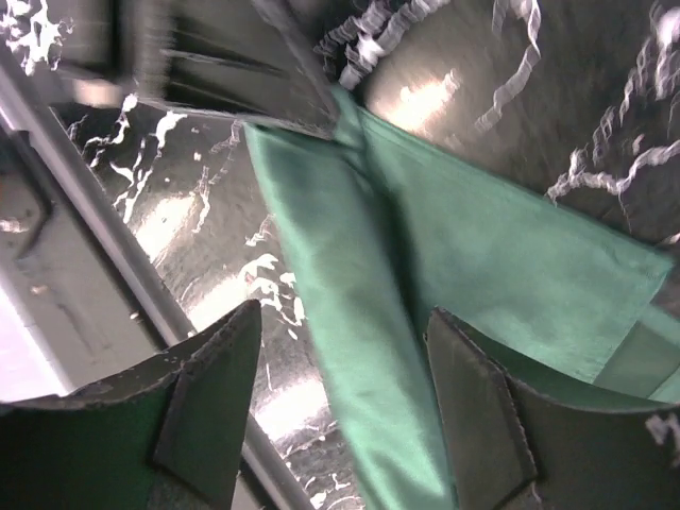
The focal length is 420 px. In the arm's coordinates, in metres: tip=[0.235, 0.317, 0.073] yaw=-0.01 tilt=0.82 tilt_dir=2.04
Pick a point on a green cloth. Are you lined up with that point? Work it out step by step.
Green cloth: pixel (397, 231)
Going straight down, the gripper lands at: (388, 285)
Error right in the picture ≈ -0.002 m
Error up in the picture ≈ 0.024 m
Picture right, in the arm's axes = (cos(yaw), sin(yaw)) = (cos(-0.01), sin(-0.01)) = (1.000, -0.010)
Picture up, in the arm's axes = (-sin(yaw), cos(yaw)) = (0.010, 1.000)
Move = error right · picture right + error up · picture up = -0.002 · (1.000, -0.010) + 0.024 · (0.010, 1.000) = (-0.002, 0.024) m
New position = tip + move = (0.235, 0.317) + (-0.002, 0.024) = (0.233, 0.341) m
Distance to move = √((-0.002)² + 0.024²) = 0.024 m
Lined up (within 0.02 m)? 0.024 ≥ 0.02, so no
